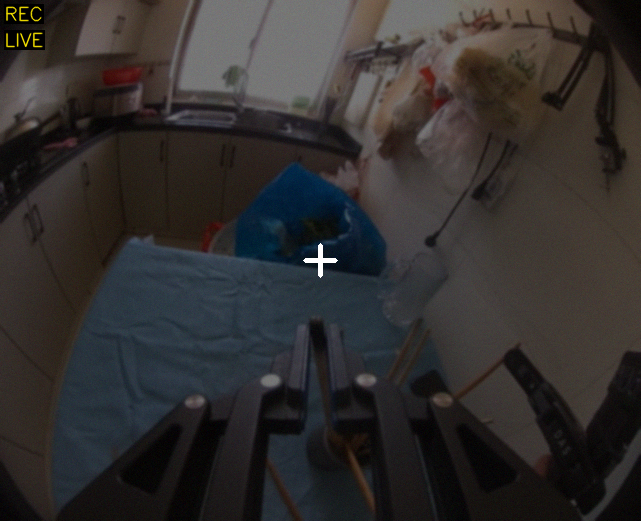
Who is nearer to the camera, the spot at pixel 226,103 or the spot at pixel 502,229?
spot at pixel 502,229
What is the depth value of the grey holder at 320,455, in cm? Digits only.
23.0
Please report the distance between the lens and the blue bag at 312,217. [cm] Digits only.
79.7
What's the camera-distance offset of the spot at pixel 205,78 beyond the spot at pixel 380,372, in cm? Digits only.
88.0
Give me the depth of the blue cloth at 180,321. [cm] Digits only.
35.9
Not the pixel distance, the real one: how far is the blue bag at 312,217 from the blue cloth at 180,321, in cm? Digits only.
55.0
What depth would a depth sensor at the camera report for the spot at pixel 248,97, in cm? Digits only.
144.4
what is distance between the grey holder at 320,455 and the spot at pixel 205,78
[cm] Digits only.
212.4
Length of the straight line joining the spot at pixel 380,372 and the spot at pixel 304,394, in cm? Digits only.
37.7
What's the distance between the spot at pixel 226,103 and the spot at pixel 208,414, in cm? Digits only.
189.8
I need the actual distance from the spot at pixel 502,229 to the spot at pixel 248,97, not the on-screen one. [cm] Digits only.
179.4
